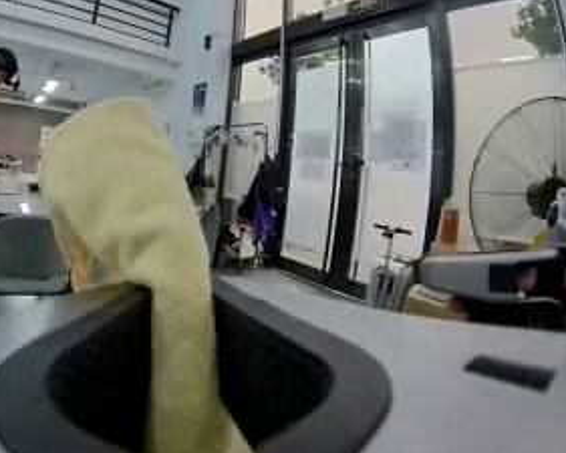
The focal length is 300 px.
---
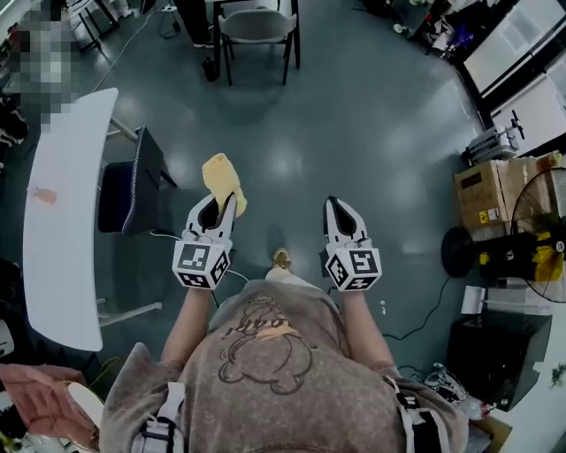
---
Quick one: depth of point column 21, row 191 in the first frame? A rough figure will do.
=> Approximately 151 centimetres.
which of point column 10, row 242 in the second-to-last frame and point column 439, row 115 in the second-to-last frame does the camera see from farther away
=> Point column 439, row 115 in the second-to-last frame is further.
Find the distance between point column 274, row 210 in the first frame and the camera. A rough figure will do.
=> I'd estimate 335 centimetres.
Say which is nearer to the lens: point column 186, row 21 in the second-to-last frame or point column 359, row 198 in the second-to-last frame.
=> Point column 359, row 198 in the second-to-last frame is the nearer one.
